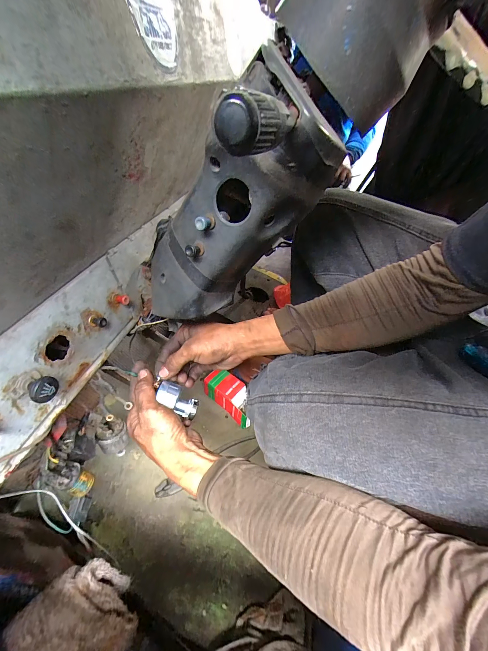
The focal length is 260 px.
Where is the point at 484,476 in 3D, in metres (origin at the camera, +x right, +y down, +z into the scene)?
(0.205, 0.128, 0.221)

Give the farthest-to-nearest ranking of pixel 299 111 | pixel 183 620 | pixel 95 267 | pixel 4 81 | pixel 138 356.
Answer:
pixel 138 356, pixel 183 620, pixel 95 267, pixel 299 111, pixel 4 81

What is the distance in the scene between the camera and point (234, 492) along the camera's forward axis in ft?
0.828

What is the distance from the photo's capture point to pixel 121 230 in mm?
338

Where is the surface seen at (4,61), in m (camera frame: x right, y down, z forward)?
(-0.123, -0.136, 0.134)

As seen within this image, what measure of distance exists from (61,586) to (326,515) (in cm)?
30.1

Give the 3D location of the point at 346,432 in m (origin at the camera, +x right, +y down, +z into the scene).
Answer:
(0.094, 0.098, 0.237)

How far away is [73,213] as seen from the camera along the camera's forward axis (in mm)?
229

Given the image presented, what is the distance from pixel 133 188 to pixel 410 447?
39.3 cm

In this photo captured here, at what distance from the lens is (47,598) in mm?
276

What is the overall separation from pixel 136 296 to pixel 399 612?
41.4cm

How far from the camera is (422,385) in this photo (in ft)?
0.876

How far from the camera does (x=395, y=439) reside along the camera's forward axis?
22.9cm

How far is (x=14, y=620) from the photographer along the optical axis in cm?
26.4

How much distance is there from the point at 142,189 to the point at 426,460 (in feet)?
1.381

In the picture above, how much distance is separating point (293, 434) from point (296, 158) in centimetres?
23.8

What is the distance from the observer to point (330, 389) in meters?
0.249

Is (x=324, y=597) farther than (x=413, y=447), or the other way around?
(x=413, y=447)

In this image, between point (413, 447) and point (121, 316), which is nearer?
point (413, 447)

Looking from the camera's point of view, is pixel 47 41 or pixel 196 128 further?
pixel 196 128

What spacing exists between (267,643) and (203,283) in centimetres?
54.2

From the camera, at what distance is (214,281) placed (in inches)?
11.78

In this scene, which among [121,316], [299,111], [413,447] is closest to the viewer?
[299,111]
